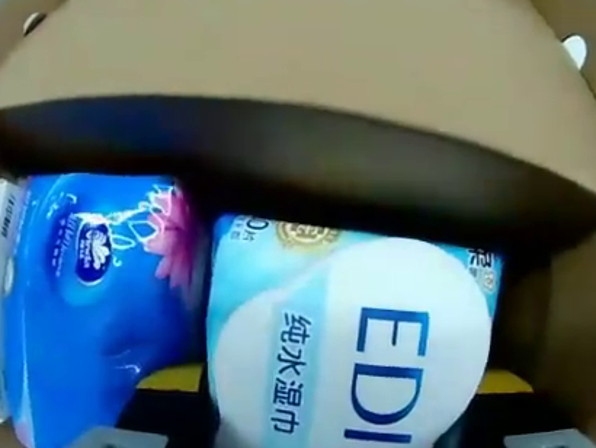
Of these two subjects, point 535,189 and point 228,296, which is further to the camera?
point 228,296

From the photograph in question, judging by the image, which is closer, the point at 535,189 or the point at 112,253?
the point at 535,189

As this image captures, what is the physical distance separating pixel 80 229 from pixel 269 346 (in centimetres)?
7.4

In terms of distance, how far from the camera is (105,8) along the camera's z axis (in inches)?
3.89

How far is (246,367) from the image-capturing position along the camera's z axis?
0.246 ft

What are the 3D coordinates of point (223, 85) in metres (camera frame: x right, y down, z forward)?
(-0.017, -0.031, 0.062)

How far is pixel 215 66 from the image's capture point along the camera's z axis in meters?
0.07

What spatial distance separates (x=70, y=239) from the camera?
0.08 m

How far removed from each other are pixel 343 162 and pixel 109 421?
111 mm

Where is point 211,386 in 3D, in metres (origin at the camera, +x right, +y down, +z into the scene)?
(-0.026, 0.047, 0.077)

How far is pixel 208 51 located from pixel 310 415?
99 millimetres

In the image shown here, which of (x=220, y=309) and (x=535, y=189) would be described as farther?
(x=220, y=309)

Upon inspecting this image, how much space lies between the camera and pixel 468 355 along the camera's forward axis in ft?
0.22

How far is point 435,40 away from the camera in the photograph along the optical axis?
7.1cm

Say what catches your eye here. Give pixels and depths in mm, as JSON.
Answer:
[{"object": "box", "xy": [314, 50], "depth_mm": 67}, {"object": "wipes pack", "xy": [351, 406], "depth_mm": 69}, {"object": "blue tissue pack", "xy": [89, 304], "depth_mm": 79}]

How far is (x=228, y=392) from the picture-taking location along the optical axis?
74 millimetres

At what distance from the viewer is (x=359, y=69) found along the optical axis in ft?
0.21

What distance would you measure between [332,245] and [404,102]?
0.04m
